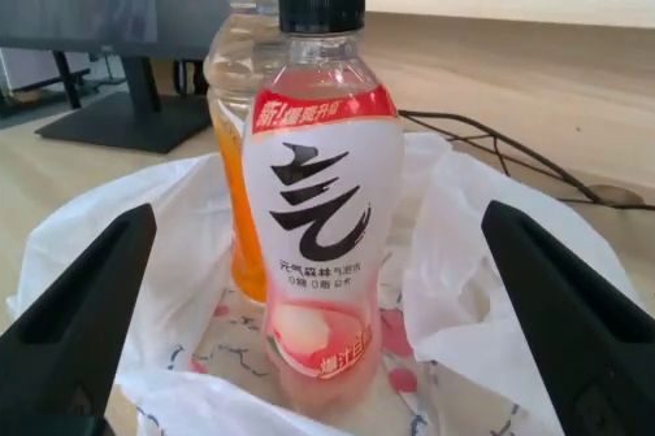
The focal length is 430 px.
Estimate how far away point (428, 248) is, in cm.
23.4
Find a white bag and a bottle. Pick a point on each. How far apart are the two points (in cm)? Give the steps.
White bag: at (458, 396), depth ≈ 21.9 cm
Bottle: at (325, 142), depth ≈ 13.3 cm
Difference in the image plane ≈ 13.8 cm
Depth difference = 21.9 - 13.3 = 8.6 cm
Distance = sqrt(difference in the image plane^2 + depth difference^2) = sqrt(13.8^2 + 8.6^2) = 16.3 cm
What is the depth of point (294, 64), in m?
0.136
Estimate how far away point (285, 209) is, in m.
0.148
